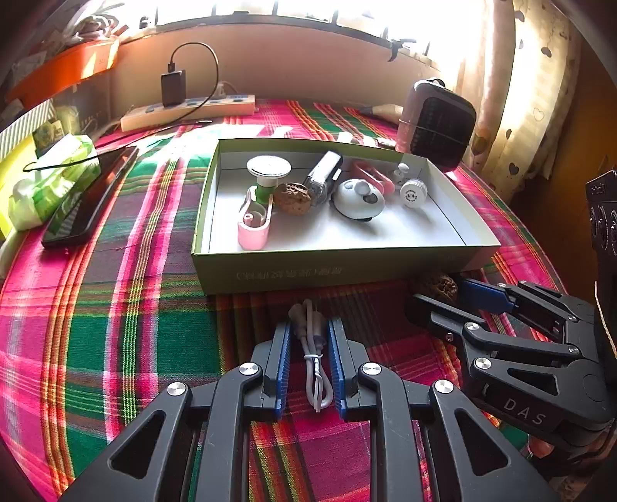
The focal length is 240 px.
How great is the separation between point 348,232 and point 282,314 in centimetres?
8.6

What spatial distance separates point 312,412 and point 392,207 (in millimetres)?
189

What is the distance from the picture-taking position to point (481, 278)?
0.596ft

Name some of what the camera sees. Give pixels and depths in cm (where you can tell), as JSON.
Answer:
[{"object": "plaid cloth", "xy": [115, 309], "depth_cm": 11.1}, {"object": "coiled white cable", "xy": [314, 359]}]

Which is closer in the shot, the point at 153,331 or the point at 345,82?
the point at 153,331

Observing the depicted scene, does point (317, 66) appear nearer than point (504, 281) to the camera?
No

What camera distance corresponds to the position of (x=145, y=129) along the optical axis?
0.283 metres

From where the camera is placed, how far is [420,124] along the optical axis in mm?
255

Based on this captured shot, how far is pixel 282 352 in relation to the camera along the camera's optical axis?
0.297ft

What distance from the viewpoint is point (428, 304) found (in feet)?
0.395

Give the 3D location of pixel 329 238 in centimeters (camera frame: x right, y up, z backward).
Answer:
(1.6, 1.7, -17.5)

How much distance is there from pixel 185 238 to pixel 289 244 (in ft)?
0.249

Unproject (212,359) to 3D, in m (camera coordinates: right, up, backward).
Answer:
(-0.050, -0.050, -0.109)

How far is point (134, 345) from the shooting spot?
0.334 ft

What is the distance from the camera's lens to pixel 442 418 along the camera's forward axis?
0.164 ft

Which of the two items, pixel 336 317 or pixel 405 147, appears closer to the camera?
pixel 336 317

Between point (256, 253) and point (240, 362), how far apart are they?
5.6 centimetres

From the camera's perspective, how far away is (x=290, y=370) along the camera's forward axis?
0.113 m
